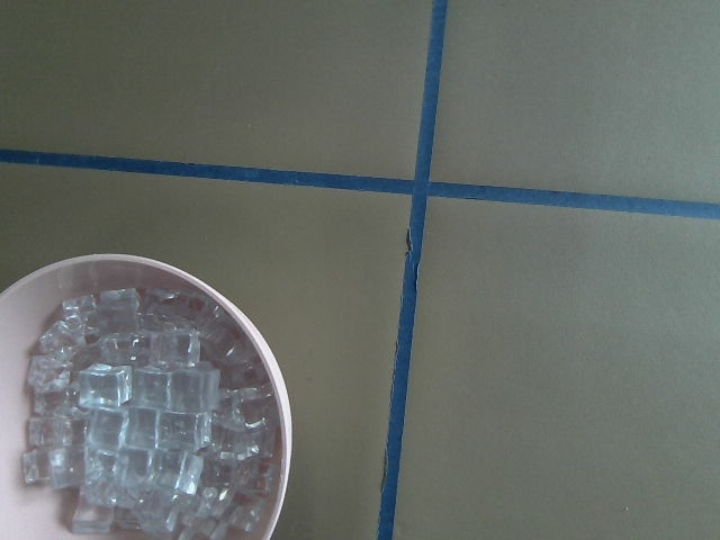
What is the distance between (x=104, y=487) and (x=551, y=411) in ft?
0.94

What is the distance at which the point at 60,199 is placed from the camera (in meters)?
0.39

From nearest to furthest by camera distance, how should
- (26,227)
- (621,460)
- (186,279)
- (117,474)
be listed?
1. (186,279)
2. (117,474)
3. (621,460)
4. (26,227)

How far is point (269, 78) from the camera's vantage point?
0.38 m

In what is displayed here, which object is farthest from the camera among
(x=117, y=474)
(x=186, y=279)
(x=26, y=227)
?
(x=26, y=227)

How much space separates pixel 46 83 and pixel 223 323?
249 mm

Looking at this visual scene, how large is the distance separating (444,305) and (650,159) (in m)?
0.17

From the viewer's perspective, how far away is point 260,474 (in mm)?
310

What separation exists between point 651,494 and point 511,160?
0.777ft

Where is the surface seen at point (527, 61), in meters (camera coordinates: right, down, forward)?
(0.114, -0.143, 0.358)

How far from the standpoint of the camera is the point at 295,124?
0.38 metres

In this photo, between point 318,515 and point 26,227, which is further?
point 26,227

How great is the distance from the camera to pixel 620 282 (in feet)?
1.13

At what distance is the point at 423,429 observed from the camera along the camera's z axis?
353 millimetres

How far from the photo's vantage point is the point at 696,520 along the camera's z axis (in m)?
0.33

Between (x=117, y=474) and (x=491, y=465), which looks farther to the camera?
(x=491, y=465)

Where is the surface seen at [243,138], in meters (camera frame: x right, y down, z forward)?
(-0.086, -0.094, 0.379)

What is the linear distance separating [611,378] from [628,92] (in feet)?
0.63

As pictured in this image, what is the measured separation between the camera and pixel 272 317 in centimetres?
36.9

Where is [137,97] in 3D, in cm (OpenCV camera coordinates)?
(-16.8, -12.8, 39.0)

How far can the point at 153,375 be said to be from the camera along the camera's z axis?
1.026ft

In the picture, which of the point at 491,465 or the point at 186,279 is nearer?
the point at 186,279

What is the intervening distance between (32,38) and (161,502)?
35.9cm
